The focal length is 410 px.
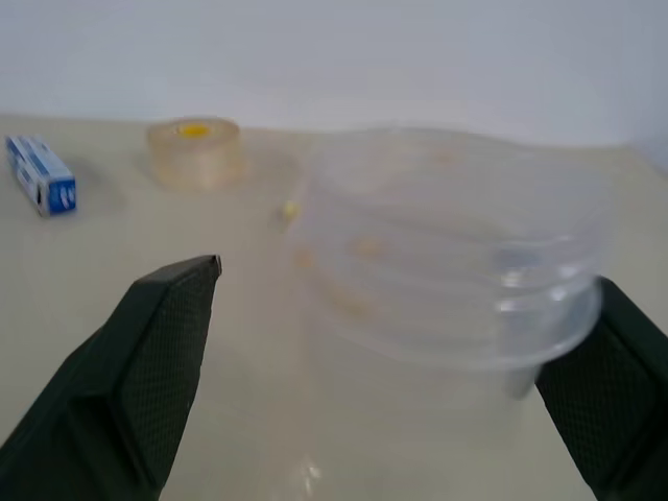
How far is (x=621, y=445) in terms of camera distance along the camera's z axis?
0.217 ft

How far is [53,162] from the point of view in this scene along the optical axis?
0.420m

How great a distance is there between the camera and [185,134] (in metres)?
0.469

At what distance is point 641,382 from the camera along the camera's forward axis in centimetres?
6.3

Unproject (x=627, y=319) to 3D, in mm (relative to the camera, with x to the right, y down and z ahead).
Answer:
(52, 12, 71)

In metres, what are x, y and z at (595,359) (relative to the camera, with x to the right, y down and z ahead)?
(0.047, 0.019, 0.071)

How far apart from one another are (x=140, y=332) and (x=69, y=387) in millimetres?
12

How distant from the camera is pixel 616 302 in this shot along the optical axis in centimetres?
7.4

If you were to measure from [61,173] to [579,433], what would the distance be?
0.456 metres

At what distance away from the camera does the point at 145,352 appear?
6.3 centimetres

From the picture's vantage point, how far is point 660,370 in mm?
62

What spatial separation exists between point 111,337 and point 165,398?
1.4 cm

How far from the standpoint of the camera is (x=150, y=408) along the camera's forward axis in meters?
0.065

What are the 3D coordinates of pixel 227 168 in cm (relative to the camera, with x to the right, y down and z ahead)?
(-11.3, -9.1, 46.0)

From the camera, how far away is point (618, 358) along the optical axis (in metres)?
0.067
